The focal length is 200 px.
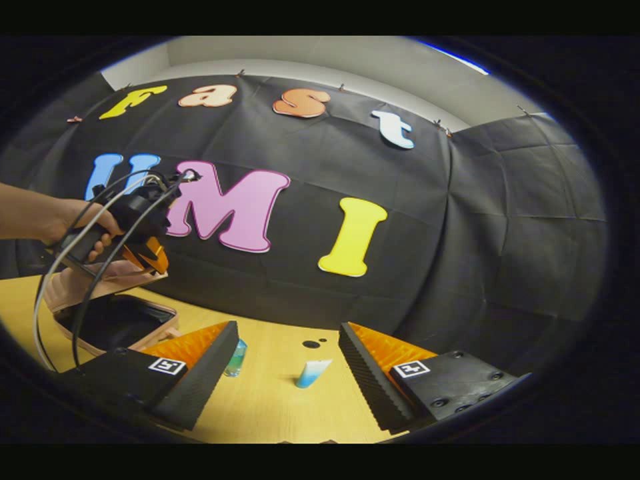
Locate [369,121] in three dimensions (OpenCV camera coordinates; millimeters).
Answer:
(209, -508, 597)

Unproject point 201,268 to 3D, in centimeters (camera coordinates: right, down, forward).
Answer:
(-36.3, 9.5, 53.8)

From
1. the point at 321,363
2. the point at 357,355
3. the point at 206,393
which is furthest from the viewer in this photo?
the point at 321,363

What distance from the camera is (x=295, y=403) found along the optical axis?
26.6cm

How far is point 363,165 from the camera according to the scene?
601 mm

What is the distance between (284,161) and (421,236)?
543mm

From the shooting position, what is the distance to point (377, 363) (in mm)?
81

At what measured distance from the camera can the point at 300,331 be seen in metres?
0.613

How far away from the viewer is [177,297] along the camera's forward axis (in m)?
0.542

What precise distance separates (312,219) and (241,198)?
21.5 cm

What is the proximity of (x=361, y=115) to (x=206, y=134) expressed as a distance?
1.822 feet

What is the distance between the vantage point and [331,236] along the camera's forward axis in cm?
60.0

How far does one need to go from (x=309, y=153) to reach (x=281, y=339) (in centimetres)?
65.2

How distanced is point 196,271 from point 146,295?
27.3cm

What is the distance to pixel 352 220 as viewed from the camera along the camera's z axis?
23.75 inches

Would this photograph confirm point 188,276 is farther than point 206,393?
Yes

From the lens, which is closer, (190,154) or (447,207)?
(190,154)

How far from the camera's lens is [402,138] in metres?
0.628

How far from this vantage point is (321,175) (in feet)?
1.890

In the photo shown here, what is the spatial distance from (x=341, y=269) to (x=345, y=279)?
1.65 inches

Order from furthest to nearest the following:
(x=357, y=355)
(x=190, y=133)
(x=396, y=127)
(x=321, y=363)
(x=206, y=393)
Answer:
(x=396, y=127), (x=190, y=133), (x=321, y=363), (x=357, y=355), (x=206, y=393)

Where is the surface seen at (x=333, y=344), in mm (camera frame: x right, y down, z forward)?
(55, 378, 572)

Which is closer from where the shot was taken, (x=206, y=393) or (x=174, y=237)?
(x=206, y=393)
